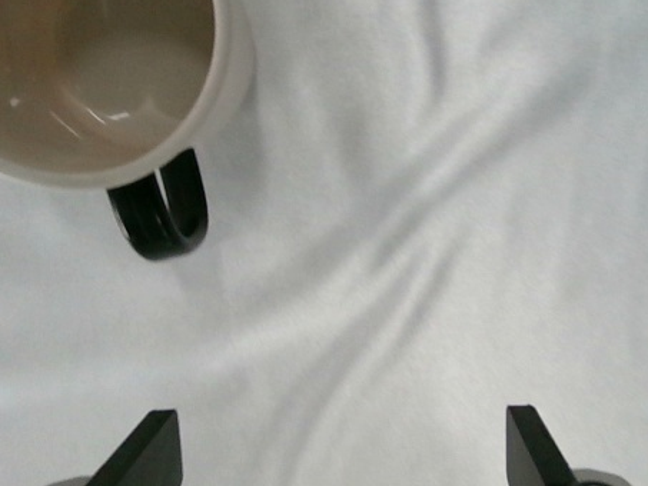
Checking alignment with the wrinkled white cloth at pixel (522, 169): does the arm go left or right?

right

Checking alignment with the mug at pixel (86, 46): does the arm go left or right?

left

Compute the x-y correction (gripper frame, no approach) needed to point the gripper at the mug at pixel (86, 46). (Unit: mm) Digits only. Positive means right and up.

(-110, 121)

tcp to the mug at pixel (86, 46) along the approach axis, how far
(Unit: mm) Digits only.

78

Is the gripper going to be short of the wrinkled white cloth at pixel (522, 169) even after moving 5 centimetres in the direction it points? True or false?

True.

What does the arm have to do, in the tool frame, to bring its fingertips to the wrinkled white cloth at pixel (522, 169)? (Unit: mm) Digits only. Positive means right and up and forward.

(77, 69, 100)

